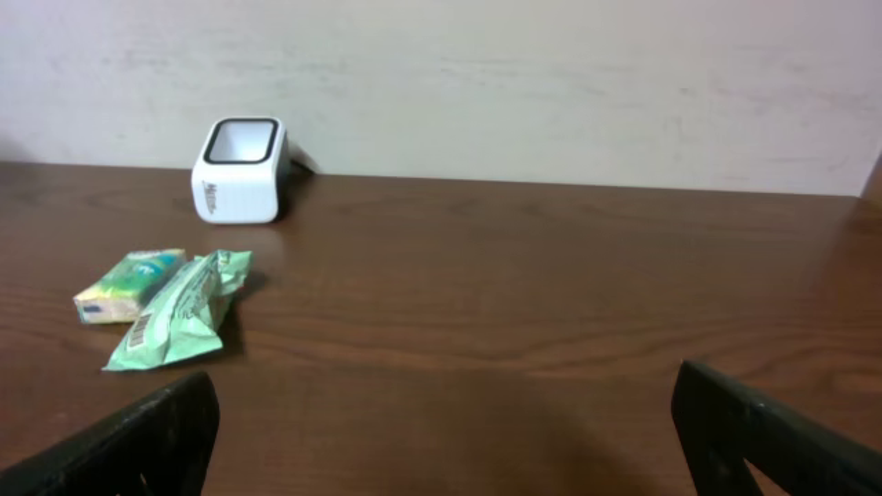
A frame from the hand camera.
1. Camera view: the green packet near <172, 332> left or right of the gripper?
left
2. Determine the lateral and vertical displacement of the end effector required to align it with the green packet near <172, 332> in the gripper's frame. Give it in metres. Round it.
0.18 to the left, 0.11 down
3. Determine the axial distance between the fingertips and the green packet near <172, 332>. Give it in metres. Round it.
0.17
